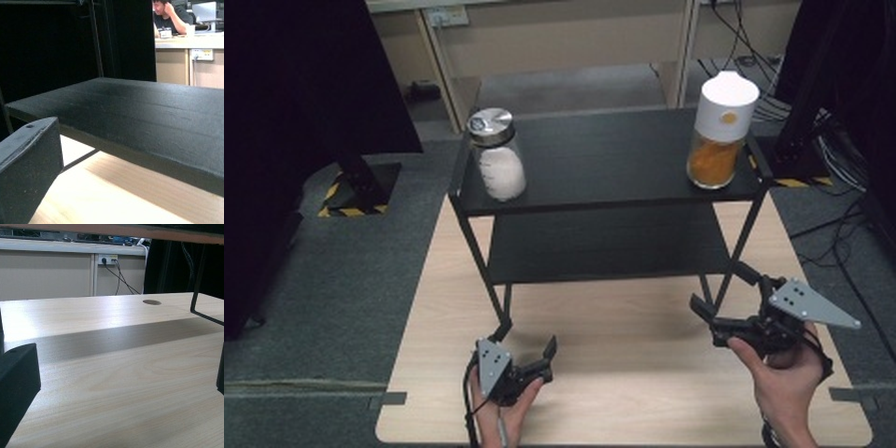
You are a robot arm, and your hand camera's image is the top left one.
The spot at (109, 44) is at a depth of 136cm.
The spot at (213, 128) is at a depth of 17cm.
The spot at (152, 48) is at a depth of 136cm.
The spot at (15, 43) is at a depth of 117cm.
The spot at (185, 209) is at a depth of 32cm.
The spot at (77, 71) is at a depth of 144cm.
